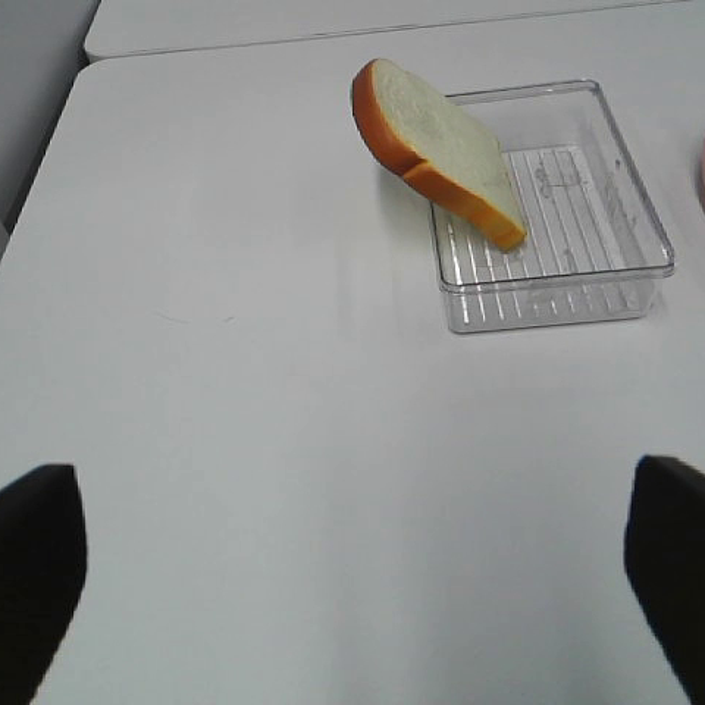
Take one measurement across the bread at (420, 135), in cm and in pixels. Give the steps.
Physical size ≈ 13.8 cm
Edge pixels: (352, 85), (520, 209)
Size in pixels = √((520 - 352)² + (209 - 85)²) = 209 px
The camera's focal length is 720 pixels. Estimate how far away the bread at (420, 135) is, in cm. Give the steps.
Distance from the camera = focal length · physical size / size in pixels = 720 · 13.8 / 209 = 47.5 cm
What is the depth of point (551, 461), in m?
0.386
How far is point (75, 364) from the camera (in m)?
0.458
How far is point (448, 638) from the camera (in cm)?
33.2
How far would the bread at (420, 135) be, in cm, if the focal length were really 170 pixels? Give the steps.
Distance from the camera = focal length · physical size / size in pixels = 170 · 13.8 / 209 = 11.2 cm
